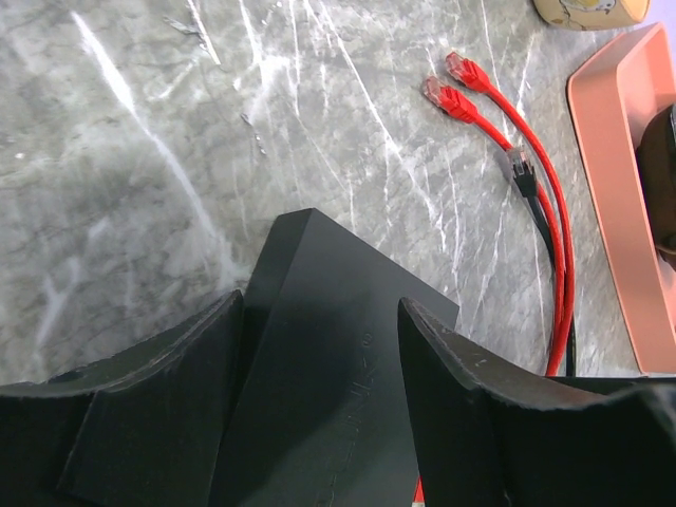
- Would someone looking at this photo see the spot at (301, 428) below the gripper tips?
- yes
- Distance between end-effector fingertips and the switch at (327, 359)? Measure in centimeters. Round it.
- 2 centimeters
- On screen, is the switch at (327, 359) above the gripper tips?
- no
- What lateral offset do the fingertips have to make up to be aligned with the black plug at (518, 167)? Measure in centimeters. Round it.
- right by 13 centimeters
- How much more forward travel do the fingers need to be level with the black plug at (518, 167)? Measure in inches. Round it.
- 6 inches
